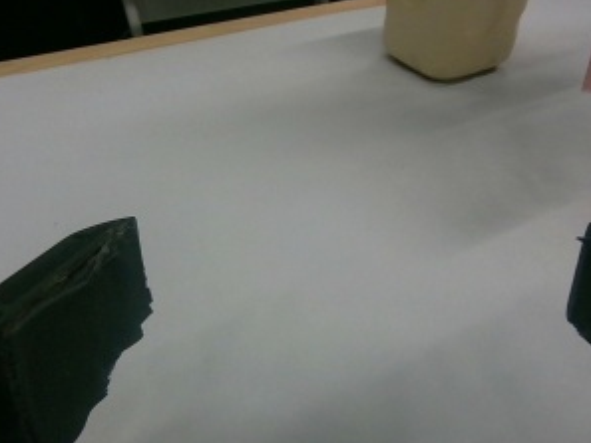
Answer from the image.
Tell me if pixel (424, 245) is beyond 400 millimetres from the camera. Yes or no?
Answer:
no
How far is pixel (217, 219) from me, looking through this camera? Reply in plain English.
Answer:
About 215 millimetres from the camera.
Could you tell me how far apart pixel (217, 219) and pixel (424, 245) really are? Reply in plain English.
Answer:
approx 100 millimetres
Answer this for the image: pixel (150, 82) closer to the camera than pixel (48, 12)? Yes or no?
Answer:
yes
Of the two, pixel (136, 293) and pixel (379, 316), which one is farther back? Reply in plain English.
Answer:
Pixel (379, 316) is more distant.
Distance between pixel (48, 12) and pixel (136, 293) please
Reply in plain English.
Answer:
About 1664 millimetres.
